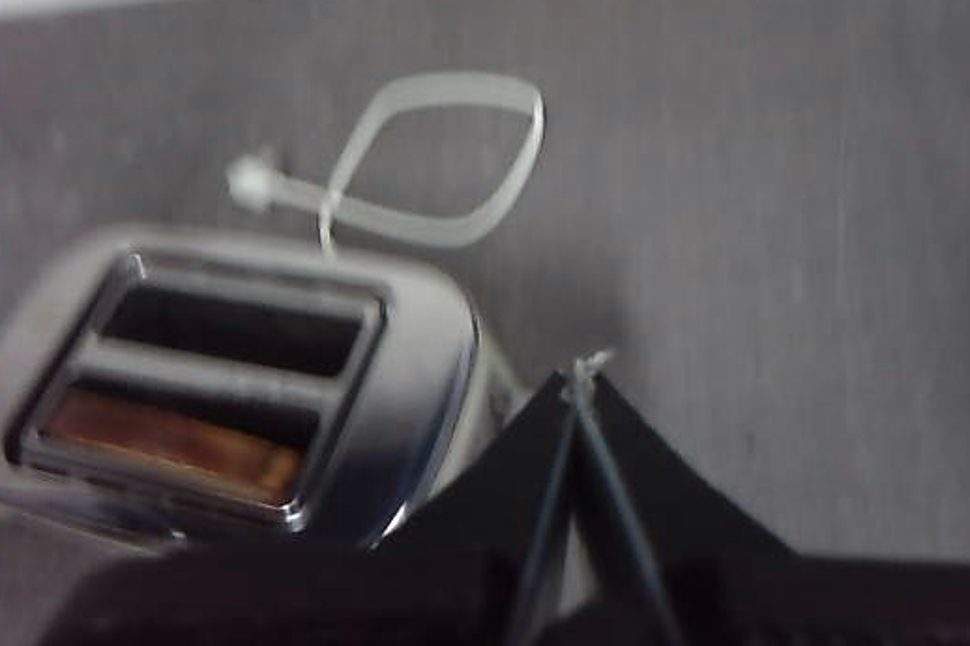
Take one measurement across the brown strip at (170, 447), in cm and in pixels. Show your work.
True span ≈ 2.7 cm
Edge pixels: (163, 471), (181, 414)
Span in pixels = √((181 - 163)² + (471 - 414)²) = 60 px
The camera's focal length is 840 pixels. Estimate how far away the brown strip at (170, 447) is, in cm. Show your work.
Depth = focal length × true span / span in pixels = 840 × 2.7 / 60 = 37.8 cm
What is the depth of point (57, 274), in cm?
44.6
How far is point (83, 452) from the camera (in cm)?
38.9
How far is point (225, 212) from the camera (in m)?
0.689
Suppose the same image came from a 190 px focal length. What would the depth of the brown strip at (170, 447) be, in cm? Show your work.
Depth = focal length × true span / span in pixels = 190 × 2.7 / 60 = 8.6 cm
